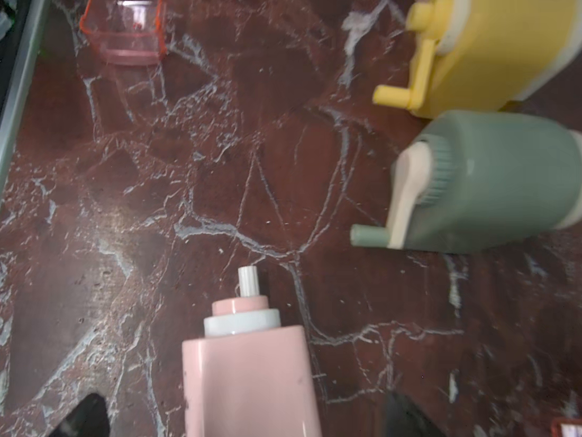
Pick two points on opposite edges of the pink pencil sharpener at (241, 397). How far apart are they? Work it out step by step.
True size ≈ 5.2 cm
Opposite edges: (185, 404), (314, 388)
Size in pixels = √((314 - 185)² + (404 - 388)²) = 130 px
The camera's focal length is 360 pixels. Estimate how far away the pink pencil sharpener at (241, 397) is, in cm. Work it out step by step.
Distance from the camera = focal length × true size / size in pixels = 360 × 5.2 / 130 = 14.4 cm
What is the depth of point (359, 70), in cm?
27.3
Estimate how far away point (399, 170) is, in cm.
19.3
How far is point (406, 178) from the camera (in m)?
0.18
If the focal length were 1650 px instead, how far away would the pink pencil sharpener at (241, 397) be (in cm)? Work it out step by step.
Distance from the camera = focal length × true size / size in pixels = 1650 × 5.2 / 130 = 66.0 cm
